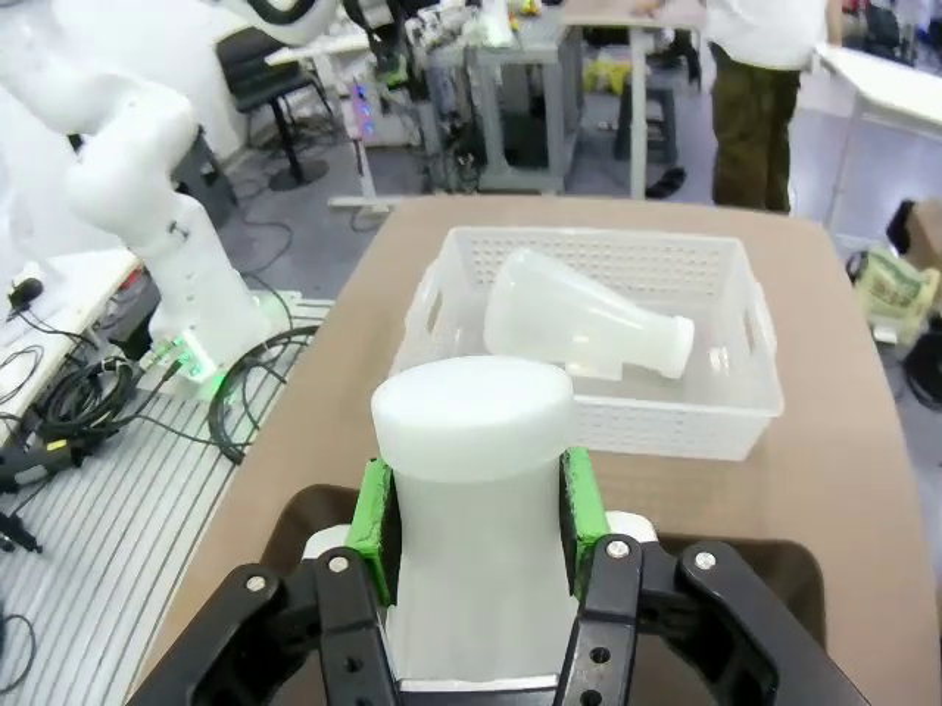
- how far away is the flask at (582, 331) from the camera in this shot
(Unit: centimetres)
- Looks like 42.5 cm.
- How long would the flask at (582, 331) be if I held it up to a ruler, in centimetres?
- It measures roughly 16.8 cm.
